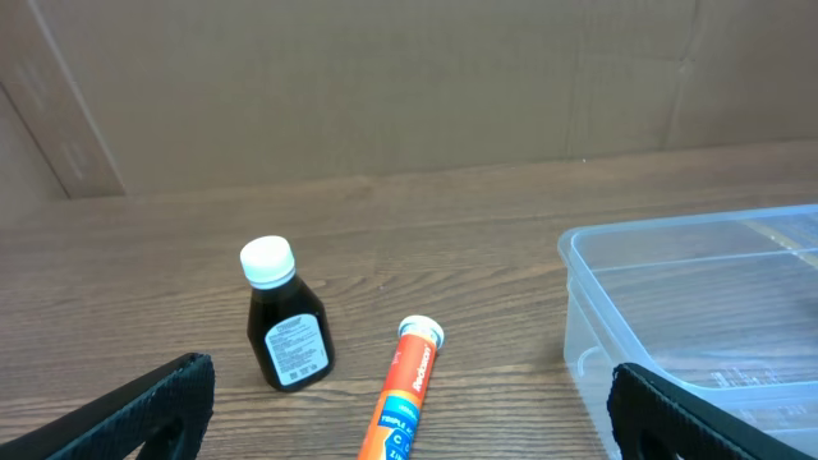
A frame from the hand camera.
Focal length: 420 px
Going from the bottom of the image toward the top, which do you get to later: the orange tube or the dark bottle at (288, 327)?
The dark bottle
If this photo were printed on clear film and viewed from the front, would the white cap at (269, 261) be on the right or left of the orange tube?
Left
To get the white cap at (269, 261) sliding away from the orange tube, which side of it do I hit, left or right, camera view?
Right
